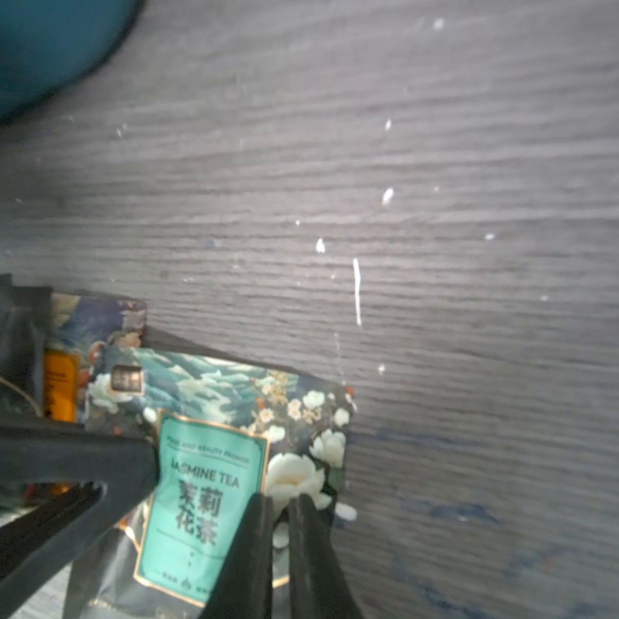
the jasmine bag at (x=207, y=466) side-to-side offset relative to the gripper (meters; positive means right): -0.024
the jasmine bag at (x=207, y=466) axial distance ahead of gripper (meters): 0.006
